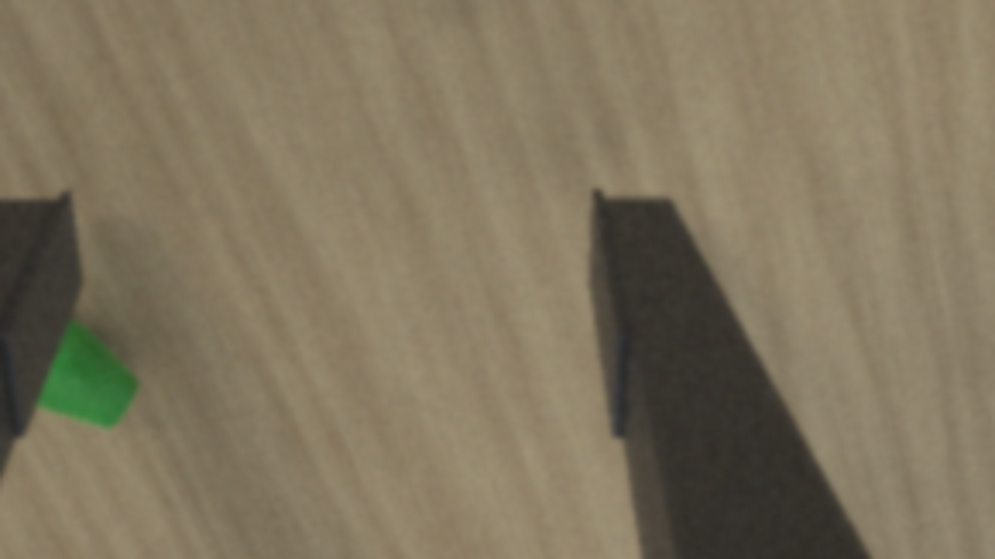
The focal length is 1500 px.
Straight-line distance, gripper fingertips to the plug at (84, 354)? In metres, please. 0.029 m
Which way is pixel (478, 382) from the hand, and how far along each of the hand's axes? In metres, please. right 0.013 m / down 0.025 m / forward 0.012 m
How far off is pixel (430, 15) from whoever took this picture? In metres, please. 0.132 m
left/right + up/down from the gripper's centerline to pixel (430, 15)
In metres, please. right 0.008 m / up 0.016 m
